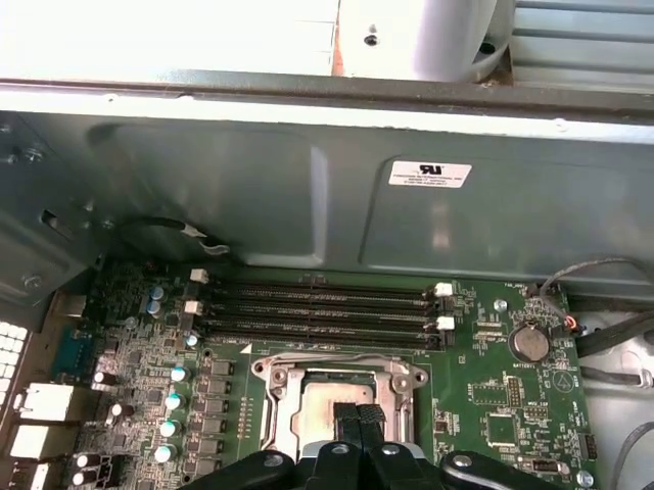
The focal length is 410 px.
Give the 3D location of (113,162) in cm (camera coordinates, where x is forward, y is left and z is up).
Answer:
(17.0, 9.0, 3.7)

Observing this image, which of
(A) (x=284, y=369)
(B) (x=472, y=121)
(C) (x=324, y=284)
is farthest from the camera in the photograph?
(C) (x=324, y=284)

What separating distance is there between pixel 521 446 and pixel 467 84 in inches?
7.79

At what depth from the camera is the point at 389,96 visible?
12.4cm

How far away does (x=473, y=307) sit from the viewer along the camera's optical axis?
0.253 m

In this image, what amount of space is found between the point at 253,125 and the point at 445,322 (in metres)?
0.160

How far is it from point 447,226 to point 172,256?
0.556 feet

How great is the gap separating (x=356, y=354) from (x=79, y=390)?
0.150m

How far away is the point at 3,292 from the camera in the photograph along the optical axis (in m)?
0.183

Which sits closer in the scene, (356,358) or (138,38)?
(356,358)

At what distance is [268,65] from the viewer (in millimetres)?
340

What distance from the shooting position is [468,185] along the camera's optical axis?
0.546 feet

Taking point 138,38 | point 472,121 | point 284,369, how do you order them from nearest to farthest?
point 472,121
point 284,369
point 138,38

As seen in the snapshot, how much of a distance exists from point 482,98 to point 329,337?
160 mm

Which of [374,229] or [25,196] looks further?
[374,229]

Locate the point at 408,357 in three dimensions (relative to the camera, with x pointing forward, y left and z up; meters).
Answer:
(0.240, -0.048, -0.064)

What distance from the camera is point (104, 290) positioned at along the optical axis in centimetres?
25.5

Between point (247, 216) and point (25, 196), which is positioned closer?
point (25, 196)

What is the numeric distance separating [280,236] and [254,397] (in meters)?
0.093

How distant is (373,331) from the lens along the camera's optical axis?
24.5cm

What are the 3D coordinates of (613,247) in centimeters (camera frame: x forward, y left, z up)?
(21.1, -15.1, 0.2)

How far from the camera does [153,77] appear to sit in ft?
0.411

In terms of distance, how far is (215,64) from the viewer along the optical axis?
1.121ft
